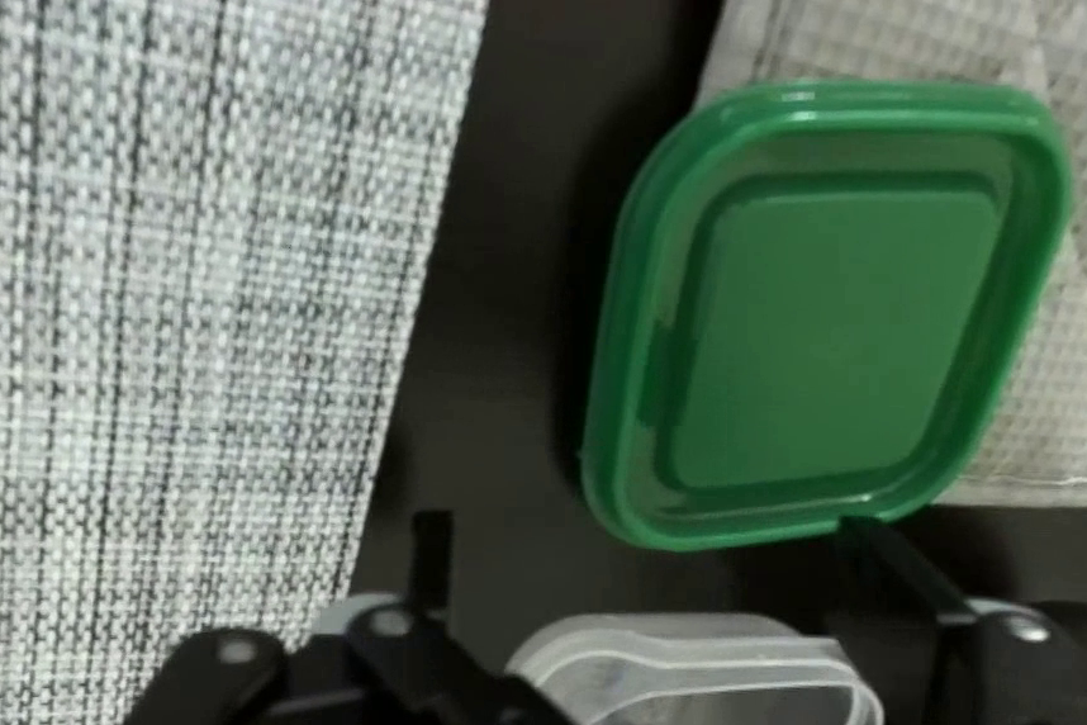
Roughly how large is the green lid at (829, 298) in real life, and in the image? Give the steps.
Real size ≈ 8.3 cm
Edge pixels: (798, 535), (859, 82)
Size in the image = √((859 - 798)² + (535 - 82)²) = 457 px
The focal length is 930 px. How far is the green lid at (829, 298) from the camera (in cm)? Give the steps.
Distance from the camera = focal length × real size / size in the image = 930 × 8.3 / 457 = 16.9 cm
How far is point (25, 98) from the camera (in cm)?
11.9
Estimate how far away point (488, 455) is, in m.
0.169
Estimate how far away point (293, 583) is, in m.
0.168
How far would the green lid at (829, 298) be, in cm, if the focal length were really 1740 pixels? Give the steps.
Distance from the camera = focal length × real size / size in the image = 1740 × 8.3 / 457 = 31.6 cm
